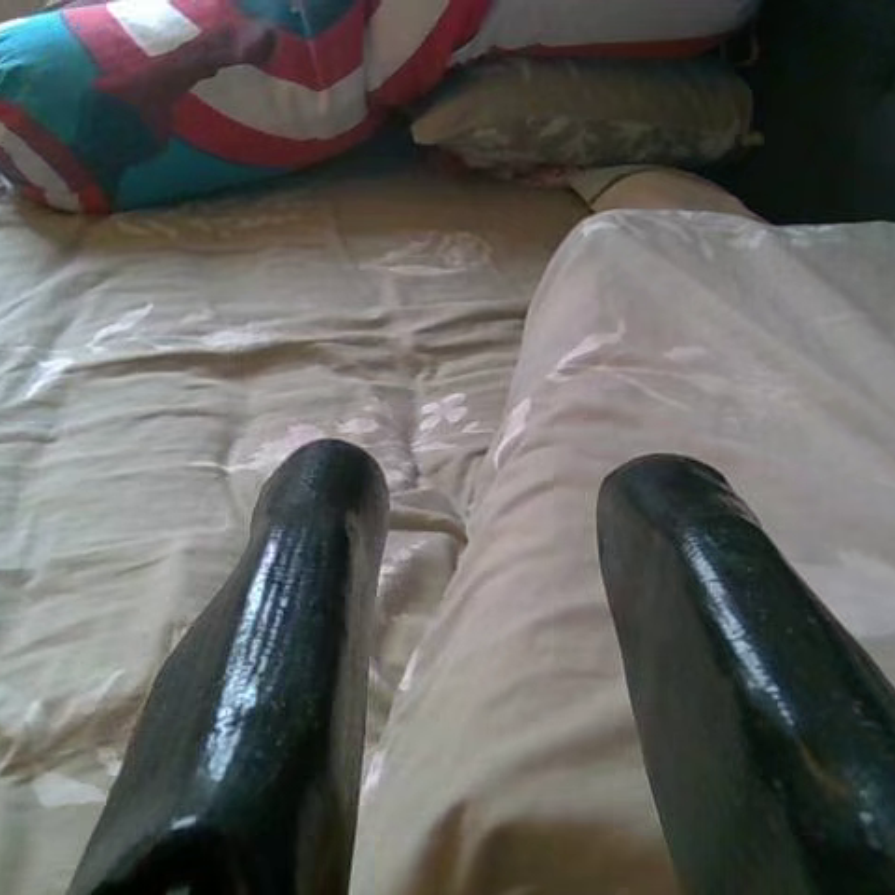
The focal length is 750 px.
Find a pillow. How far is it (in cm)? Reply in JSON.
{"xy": [506, 112], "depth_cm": 78.6}
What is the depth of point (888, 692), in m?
0.062
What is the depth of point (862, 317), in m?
0.487
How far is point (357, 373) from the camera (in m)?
0.617
